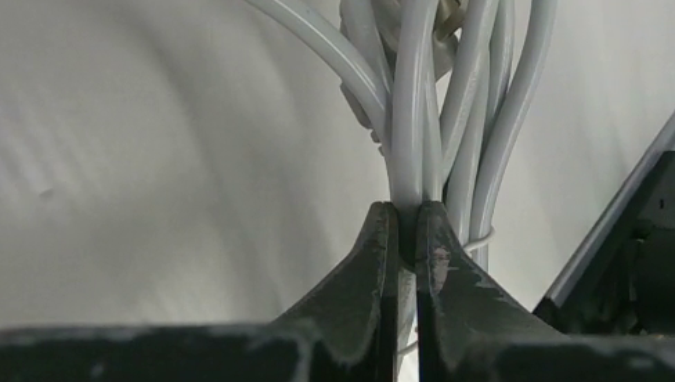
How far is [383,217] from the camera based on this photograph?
0.130 metres

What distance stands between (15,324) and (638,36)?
0.357m

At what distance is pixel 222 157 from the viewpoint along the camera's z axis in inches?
6.97

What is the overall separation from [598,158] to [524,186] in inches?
3.00

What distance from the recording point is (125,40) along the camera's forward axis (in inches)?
6.22

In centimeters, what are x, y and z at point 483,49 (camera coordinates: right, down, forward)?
(3.5, -3.4, 13.8)

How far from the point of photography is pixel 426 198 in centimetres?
14.1

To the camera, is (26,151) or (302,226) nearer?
(26,151)

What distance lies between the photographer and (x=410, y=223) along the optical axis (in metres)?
0.131

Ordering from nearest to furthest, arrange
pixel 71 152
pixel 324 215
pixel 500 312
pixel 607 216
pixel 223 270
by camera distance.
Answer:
pixel 500 312, pixel 71 152, pixel 223 270, pixel 324 215, pixel 607 216

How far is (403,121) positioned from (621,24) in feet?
0.893

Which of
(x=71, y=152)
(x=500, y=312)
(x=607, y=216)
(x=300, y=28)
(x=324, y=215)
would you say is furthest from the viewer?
(x=607, y=216)

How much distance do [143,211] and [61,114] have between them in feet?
0.102

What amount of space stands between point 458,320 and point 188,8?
0.125 meters

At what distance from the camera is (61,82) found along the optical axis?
0.491 feet

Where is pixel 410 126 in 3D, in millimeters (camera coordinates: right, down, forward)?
(16, -14, 132)

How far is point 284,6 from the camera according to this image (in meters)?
0.131

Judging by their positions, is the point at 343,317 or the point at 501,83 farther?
the point at 501,83

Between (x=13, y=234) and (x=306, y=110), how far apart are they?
8.7 cm

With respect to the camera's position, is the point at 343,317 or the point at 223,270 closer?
the point at 343,317

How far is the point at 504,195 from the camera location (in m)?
0.265

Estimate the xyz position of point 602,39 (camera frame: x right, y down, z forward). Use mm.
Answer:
(152, -87, 322)

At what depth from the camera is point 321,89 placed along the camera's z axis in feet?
0.648
